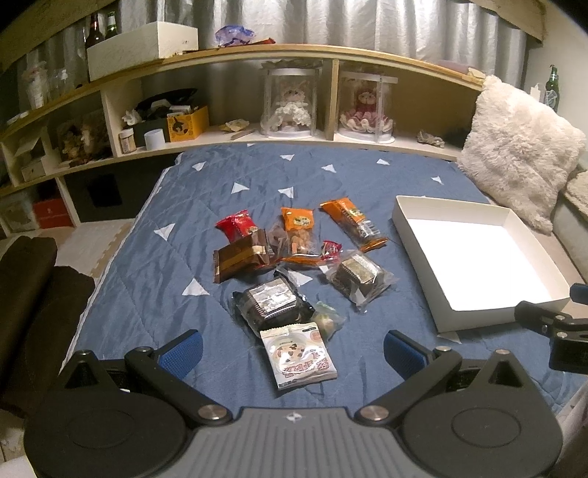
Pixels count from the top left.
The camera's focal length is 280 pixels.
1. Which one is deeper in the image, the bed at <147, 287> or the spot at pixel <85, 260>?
the spot at pixel <85, 260>
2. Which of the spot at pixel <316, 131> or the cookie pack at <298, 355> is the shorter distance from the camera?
the cookie pack at <298, 355>
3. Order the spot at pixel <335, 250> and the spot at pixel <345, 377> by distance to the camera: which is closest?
the spot at pixel <345, 377>
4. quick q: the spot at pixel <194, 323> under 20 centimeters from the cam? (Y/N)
N
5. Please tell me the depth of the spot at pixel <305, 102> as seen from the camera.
around 71 centimeters
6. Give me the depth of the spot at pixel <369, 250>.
around 45 centimeters
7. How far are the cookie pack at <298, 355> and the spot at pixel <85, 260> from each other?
around 88 centimeters
